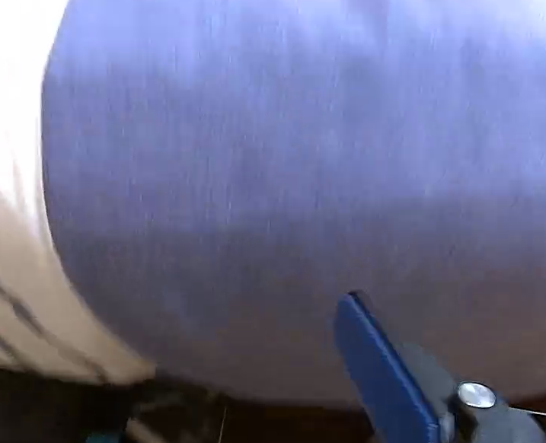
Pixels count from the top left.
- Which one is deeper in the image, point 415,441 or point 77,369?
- Probably point 77,369.
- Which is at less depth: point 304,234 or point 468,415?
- point 468,415
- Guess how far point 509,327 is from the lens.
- 0.186 metres or so.
